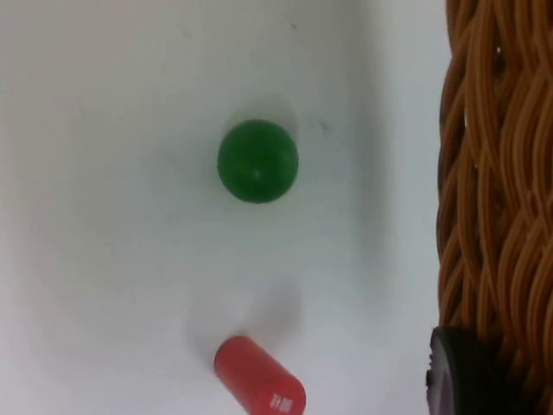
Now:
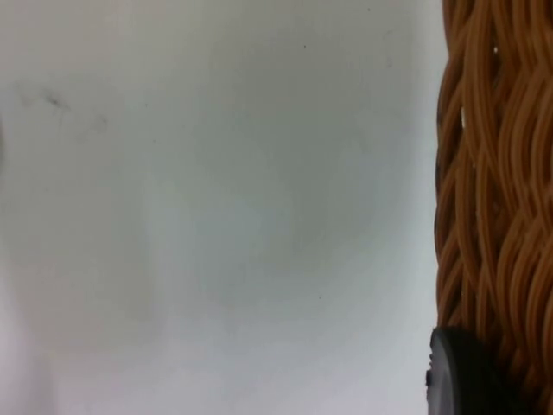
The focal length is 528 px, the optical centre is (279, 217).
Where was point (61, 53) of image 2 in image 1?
[332, 102]
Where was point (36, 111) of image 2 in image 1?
[315, 135]
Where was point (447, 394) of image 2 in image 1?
on the gripper
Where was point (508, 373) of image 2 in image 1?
on the gripper
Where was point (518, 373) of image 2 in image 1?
on the gripper
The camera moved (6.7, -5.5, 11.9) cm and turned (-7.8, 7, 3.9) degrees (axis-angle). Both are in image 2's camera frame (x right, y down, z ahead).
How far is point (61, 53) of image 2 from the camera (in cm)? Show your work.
Same point in image 1: (332, 102)
Lens distortion: small
Without the rotation = (332, 102) rotated by (7.8, -7, -3.9) degrees = (257, 23)
Parallax in x = 257 − 61 = 196 px
Pixels from centre = 257 − 279 = -22 px
Depth = (focal length × move right − pixels from centre × move ahead) ÷ parallax = (528 × 6.7 − (-22) × 11.9) ÷ 196 = (3537.6 − (-261.8)) ÷ 196 = 3799.4 ÷ 196 = 19.4 cm
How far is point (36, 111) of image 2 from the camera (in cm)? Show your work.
Same point in image 1: (315, 135)
Lens distortion: small
Without the rotation = (315, 135) rotated by (7.8, -7, -3.9) degrees = (242, 59)
Parallax in x = 242 − 36 = 206 px
Pixels from centre = 242 − 279 = -37 px
Depth = (focal length × move right − pixels from centre × move ahead) ÷ parallax = (528 × 6.7 − (-37) × 11.9) ÷ 206 = (3537.6 − (-440.3)) ÷ 206 = 3977.9 ÷ 206 = 19.3 cm
